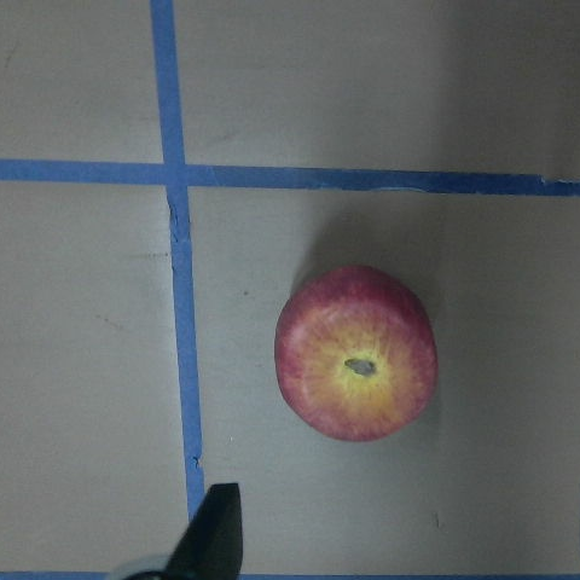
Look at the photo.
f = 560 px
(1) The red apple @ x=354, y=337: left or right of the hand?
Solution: left
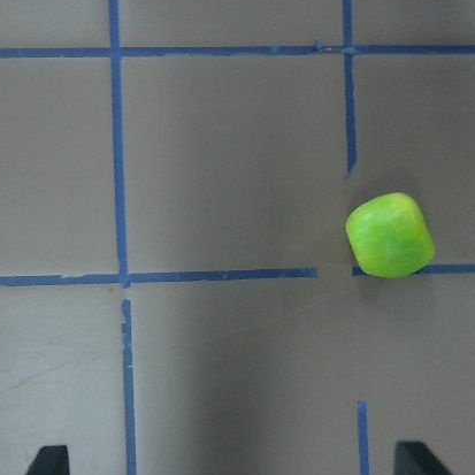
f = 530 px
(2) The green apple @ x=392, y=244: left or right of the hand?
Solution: right
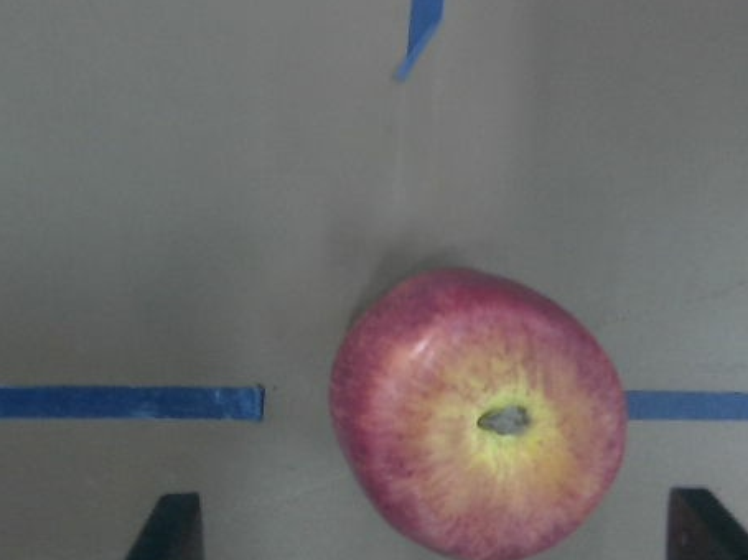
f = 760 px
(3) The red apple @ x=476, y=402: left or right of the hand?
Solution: right
